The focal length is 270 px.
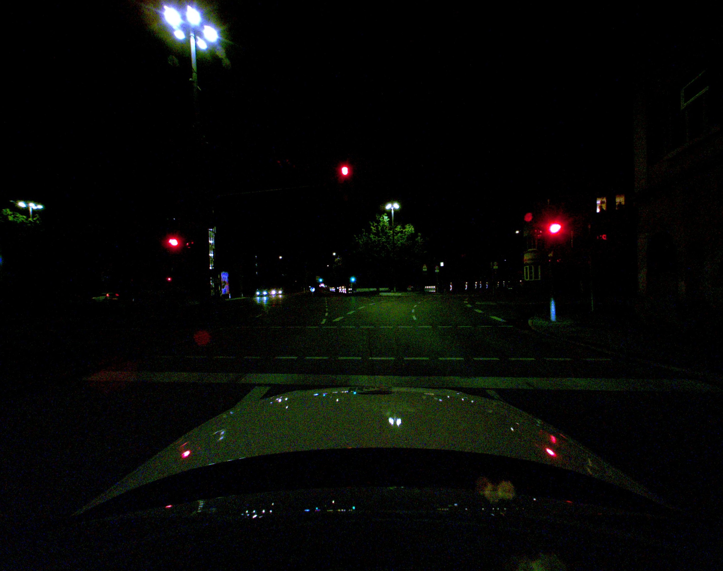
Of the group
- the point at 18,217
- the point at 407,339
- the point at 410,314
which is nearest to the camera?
the point at 407,339

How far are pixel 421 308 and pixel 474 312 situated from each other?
3445 mm

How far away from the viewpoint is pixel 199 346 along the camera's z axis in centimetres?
717

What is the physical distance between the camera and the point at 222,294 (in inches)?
1605

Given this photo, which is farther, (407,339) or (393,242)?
(393,242)

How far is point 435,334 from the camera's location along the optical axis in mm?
8187

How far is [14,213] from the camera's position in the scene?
28.6m

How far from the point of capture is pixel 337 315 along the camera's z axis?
546 inches

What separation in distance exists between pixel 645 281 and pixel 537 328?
133 inches

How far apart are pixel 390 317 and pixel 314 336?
502 centimetres

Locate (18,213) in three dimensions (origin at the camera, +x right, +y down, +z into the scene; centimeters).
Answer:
(-3711, -740, 2887)

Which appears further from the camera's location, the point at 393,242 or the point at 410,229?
the point at 410,229

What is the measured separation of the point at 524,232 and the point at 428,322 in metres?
25.6

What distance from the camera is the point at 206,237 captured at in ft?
220

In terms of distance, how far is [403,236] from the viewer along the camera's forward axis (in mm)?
42861

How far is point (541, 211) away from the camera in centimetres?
966

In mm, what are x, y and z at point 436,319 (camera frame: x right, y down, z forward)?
(2934, 1483, 11284)

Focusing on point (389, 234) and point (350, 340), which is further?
point (389, 234)

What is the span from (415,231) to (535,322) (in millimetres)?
38288

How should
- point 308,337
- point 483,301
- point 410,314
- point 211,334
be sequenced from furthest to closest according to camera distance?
1. point 483,301
2. point 410,314
3. point 211,334
4. point 308,337

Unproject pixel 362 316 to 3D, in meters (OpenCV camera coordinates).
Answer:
(-0.22, 1.56, 13.40)

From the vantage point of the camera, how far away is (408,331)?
28.8 ft

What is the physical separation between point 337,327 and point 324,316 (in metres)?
3.75
